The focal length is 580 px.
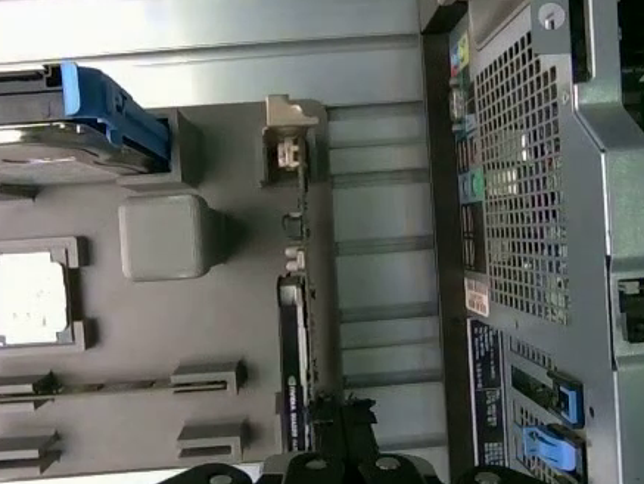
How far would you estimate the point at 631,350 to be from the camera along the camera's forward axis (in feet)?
0.589

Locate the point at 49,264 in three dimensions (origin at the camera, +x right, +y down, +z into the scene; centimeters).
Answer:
(-15.1, 1.3, 31.6)

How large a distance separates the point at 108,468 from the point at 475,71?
29.9 centimetres

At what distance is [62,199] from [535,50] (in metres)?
0.261

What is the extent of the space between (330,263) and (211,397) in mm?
104

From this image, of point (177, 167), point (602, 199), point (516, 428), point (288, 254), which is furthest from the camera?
point (516, 428)

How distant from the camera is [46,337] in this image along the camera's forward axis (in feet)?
1.039

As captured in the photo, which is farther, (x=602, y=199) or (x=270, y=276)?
(x=270, y=276)

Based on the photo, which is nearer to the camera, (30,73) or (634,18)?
(30,73)

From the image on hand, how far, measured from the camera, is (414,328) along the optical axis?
0.345 metres

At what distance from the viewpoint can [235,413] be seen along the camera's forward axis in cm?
33.5

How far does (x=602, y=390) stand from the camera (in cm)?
18.7

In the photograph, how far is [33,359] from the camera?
12.90 inches

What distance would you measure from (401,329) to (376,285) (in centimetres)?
3.0

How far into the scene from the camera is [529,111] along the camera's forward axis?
0.747 ft

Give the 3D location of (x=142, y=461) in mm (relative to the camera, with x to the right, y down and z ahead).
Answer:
(-105, 128, 333)

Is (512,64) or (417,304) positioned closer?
(512,64)

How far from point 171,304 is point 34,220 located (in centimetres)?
9.2

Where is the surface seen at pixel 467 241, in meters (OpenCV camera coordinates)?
(0.080, 0.000, 0.321)

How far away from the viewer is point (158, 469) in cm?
33.5

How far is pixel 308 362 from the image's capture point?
0.863 ft

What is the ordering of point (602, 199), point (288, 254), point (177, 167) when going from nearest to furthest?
1. point (602, 199)
2. point (288, 254)
3. point (177, 167)

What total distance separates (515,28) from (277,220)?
16.2 cm
